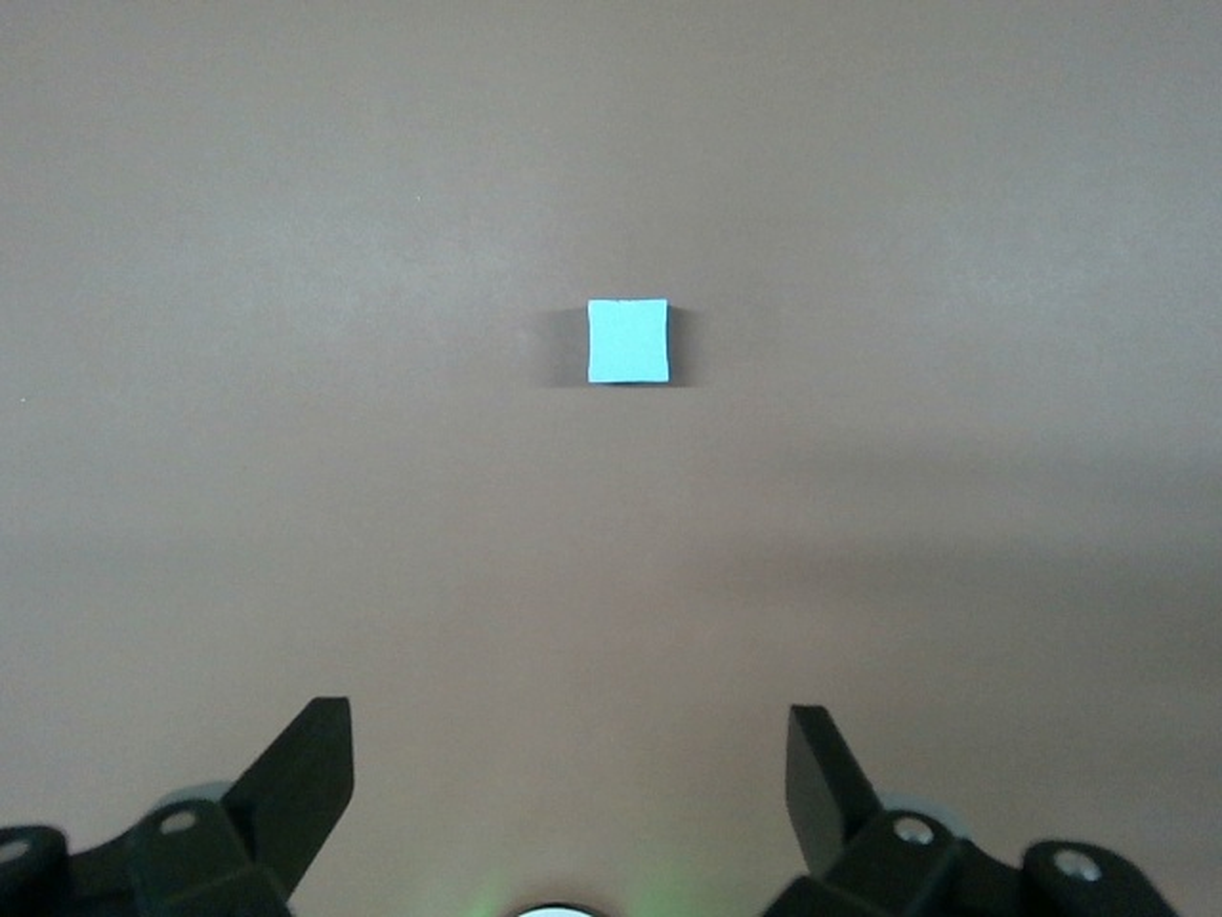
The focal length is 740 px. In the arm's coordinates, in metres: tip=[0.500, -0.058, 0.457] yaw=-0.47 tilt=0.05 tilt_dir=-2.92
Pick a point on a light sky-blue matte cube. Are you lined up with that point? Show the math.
Light sky-blue matte cube: pixel (625, 325)
Where the gripper would land: (625, 476)
Gap right in the picture ≈ 0.004 m
Gap up in the picture ≈ 0.120 m
Picture right, in the arm's axes = (cos(yaw), sin(yaw)) = (cos(-0.47), sin(-0.47)) = (0.892, -0.453)
Picture up, in the arm's axes = (-sin(yaw), cos(yaw)) = (0.453, 0.892)
Move = gap right × picture right + gap up × picture up = 0.004 × (0.892, -0.453) + 0.120 × (0.453, 0.892) = (0.058, 0.105) m
Goal = tip + move = (0.500, -0.058) + (0.058, 0.105) = (0.558, 0.047) m
Length of the move = √(0.058² + 0.105²) = 0.120 m
Lined up (within 0.02 m)? 0.120 ≥ 0.02, so no
